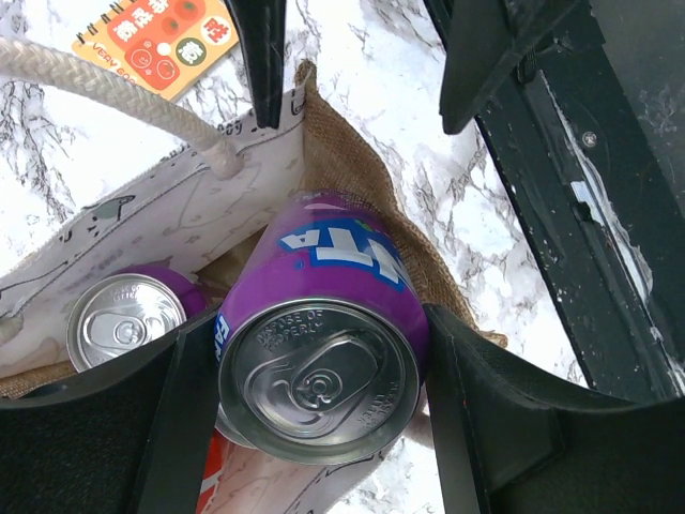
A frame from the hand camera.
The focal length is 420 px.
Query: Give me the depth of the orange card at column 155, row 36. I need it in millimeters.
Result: 311 mm
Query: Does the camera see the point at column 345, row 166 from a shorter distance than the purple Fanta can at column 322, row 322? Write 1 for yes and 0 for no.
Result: 0
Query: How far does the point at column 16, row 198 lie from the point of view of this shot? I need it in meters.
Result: 0.303 m
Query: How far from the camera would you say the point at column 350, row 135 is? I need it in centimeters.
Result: 17.3 cm
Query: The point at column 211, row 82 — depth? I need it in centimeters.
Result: 32.1 cm
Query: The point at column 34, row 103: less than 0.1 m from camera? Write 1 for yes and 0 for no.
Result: 0
